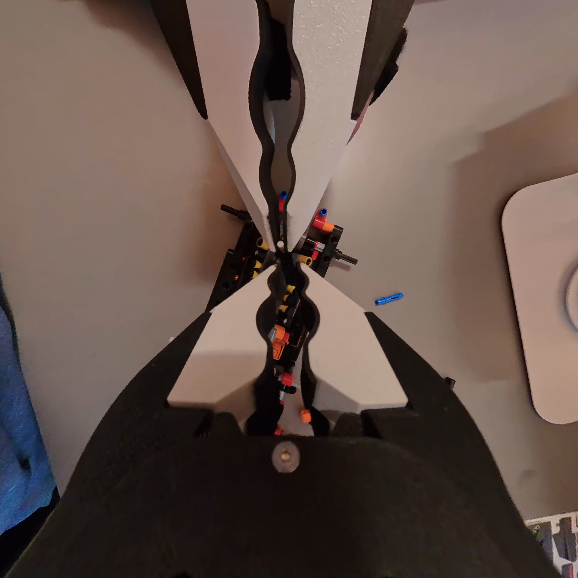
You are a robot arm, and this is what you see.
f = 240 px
Tell me the distance from the viewpoint to the surface at (400, 463).
A: 1.9 inches
B: 6.4 inches
C: 3.5 inches
D: 1.0 inches
A: 1.9 inches

Tell me the distance from the viewpoint to the surface at (208, 230).
A: 17.8 inches
B: 8.3 inches
B: 8.3 inches

Tell me the distance from the viewpoint to the surface at (222, 82).
A: 1.7 inches
B: 3.6 inches
B: 3.6 inches

Tell me the distance from the viewpoint to the surface at (197, 254).
A: 8.3 inches
B: 5.3 inches
C: 3.4 inches
A: 8.3 inches

Tell me the distance from the viewpoint to the surface at (162, 206).
A: 15.1 inches
B: 8.1 inches
C: 4.4 inches
D: 27.9 inches
B: 8.1 inches

Tell me the distance from the viewpoint to the surface at (99, 184).
A: 4.3 inches
B: 14.9 inches
C: 8.0 inches
D: 2.3 inches
C: 8.0 inches

Q: distance between the surface at (400, 463) and the surface at (452, 228)?
A: 8.9 inches
B: 4.1 inches
A: 8.9 inches

